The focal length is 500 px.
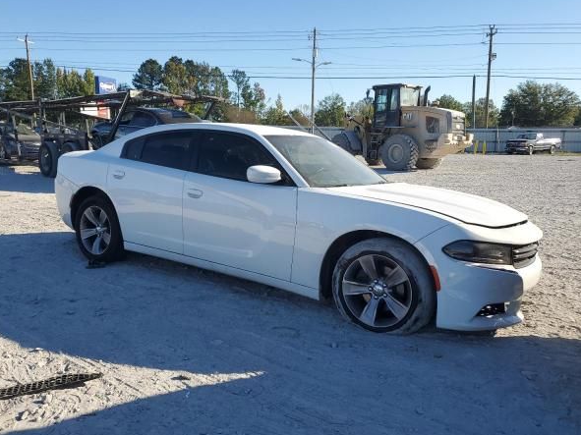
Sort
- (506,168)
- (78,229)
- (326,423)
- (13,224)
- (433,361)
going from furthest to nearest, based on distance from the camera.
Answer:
(506,168)
(13,224)
(78,229)
(433,361)
(326,423)

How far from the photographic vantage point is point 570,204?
988 centimetres

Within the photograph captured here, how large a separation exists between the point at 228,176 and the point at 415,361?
7.29 ft

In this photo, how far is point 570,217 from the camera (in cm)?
839

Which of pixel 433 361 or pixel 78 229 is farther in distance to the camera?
pixel 78 229

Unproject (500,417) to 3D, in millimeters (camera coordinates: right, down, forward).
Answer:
(1102, 1050, 2593)

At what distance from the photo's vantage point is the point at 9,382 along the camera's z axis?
2.88 m

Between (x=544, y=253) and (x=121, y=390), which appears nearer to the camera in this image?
(x=121, y=390)

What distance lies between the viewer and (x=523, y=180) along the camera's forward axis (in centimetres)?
1548

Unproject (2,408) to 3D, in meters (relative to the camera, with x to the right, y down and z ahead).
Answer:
(-1.51, 1.00, 2.60)

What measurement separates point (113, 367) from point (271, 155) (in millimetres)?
2104

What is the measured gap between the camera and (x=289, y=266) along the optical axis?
394 centimetres

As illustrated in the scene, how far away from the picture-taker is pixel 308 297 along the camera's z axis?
3.97 metres

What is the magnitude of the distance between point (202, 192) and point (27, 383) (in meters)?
2.09

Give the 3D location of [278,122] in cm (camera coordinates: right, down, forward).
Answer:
(-154, -1247, 6518)

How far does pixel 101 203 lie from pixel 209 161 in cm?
146

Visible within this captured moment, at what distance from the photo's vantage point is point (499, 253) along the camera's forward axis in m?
3.43

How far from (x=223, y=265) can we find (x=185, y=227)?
0.54 metres

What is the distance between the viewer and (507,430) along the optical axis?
8.14 feet

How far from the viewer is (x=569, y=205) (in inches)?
384

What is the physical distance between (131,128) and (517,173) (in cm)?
1408

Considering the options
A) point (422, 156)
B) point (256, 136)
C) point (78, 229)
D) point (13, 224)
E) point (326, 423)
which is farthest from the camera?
point (422, 156)
